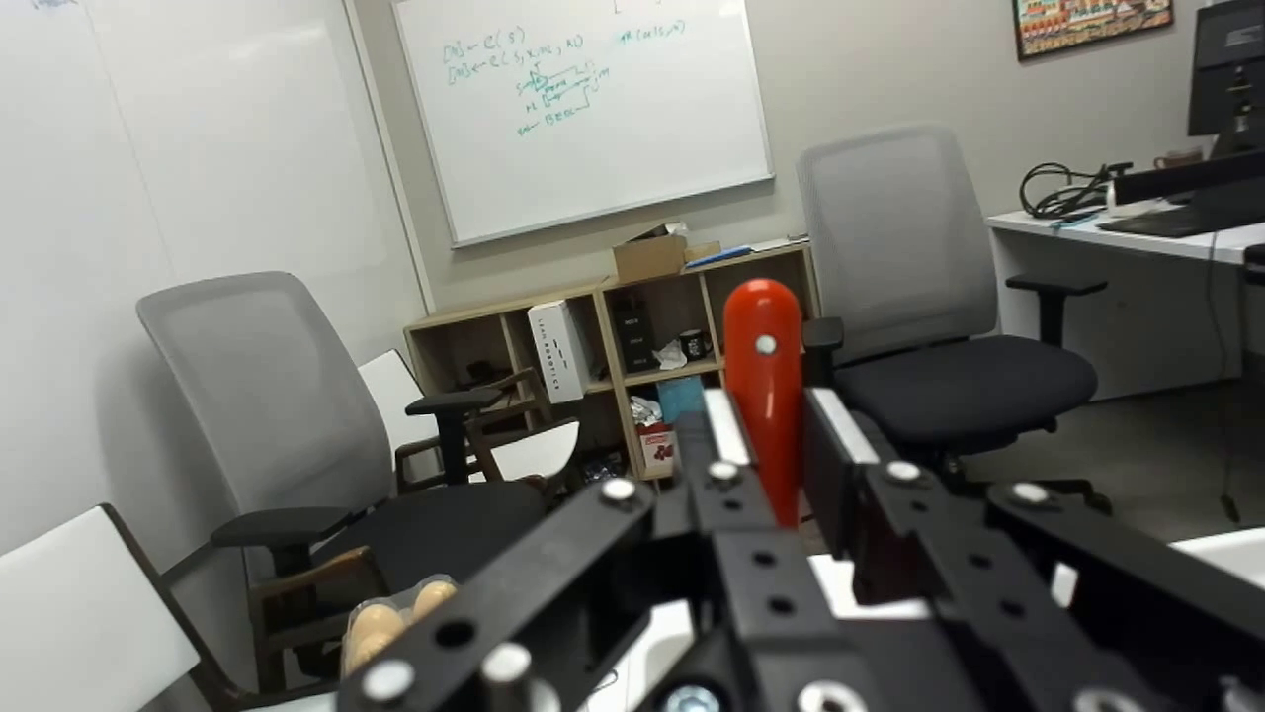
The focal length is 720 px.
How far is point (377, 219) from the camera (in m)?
2.768
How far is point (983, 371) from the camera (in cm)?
192.7
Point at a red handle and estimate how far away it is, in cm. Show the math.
Position in the image: (762, 308)
Edges: (737, 403), (801, 403)
Span in pixels = 801 − 737 = 64 px
Real span ≈ 1.4 cm
Distance from the camera = focal length × real span / span in pixels = 720 × 1.4 / 64 = 15.7 cm
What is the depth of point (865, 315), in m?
2.130
